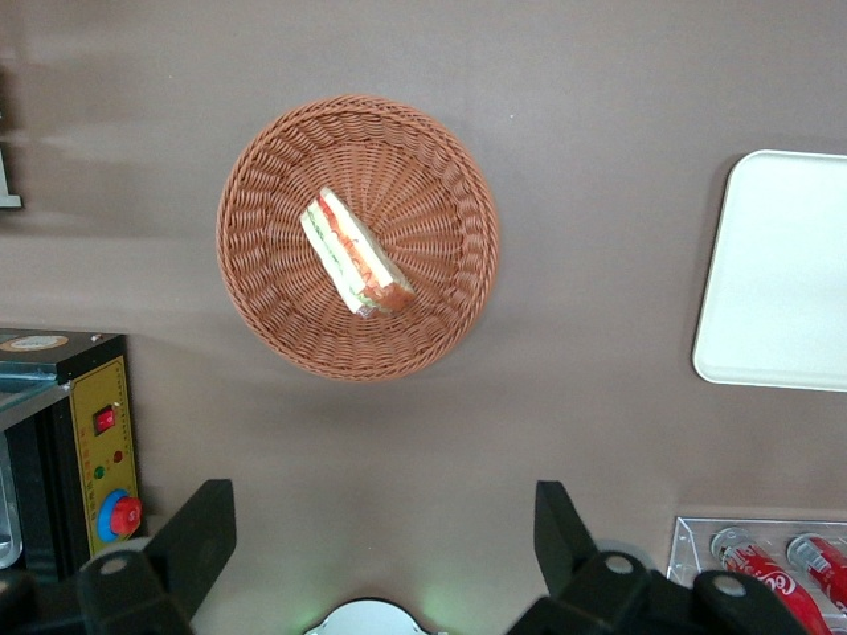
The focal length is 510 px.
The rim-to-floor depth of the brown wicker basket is 43 mm.
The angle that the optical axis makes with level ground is 77°.
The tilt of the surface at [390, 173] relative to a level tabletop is 3°.
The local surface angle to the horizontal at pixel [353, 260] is 40°.
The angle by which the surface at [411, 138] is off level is 62°.
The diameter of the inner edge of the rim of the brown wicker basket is 275 mm.
